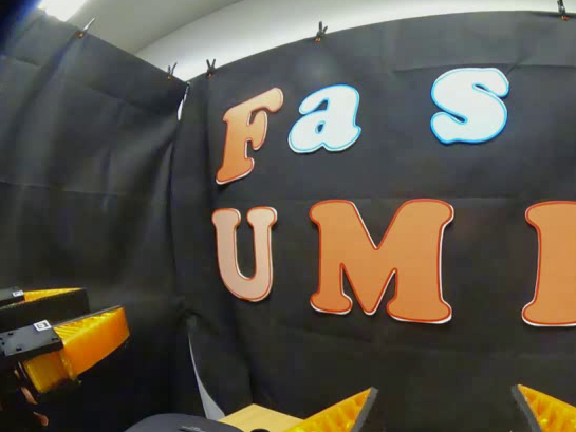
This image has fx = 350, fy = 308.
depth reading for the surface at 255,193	99 centimeters
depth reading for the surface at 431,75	74 centimeters
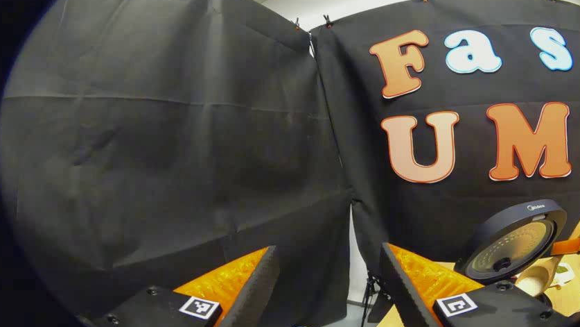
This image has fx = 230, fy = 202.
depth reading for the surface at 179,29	45 centimeters
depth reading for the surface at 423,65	75 centimeters
